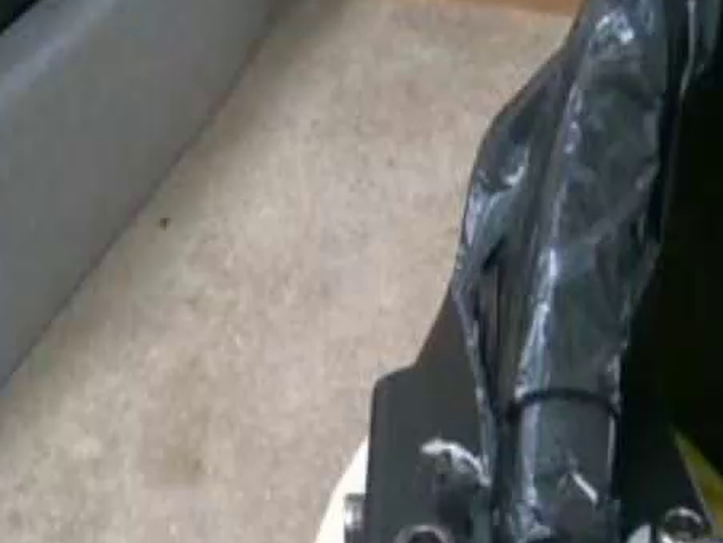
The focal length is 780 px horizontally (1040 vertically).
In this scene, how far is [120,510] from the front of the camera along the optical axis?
0.557 m

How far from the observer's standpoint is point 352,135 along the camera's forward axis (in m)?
0.845

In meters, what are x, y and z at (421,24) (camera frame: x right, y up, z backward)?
(0.075, 0.225, -0.985)

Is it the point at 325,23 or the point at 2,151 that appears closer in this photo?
the point at 2,151

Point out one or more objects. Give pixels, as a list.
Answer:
- crinkly black bag liner (575,311)

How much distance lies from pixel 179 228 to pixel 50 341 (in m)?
0.149

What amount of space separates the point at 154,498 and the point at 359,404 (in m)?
0.160

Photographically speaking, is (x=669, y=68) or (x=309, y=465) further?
(x=309, y=465)

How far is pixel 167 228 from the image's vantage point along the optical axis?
30.25 inches

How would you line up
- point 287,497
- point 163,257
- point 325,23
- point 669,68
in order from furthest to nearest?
point 325,23 > point 163,257 > point 287,497 > point 669,68

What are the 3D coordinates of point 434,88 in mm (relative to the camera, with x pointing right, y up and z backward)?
(82, 150, -884)

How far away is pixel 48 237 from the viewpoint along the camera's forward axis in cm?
66.6

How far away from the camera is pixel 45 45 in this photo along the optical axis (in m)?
0.631

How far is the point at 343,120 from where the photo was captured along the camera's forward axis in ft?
2.840

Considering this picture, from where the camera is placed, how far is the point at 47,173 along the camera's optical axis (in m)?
0.649

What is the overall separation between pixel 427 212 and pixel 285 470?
260 millimetres

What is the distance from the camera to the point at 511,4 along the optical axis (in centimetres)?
99.9
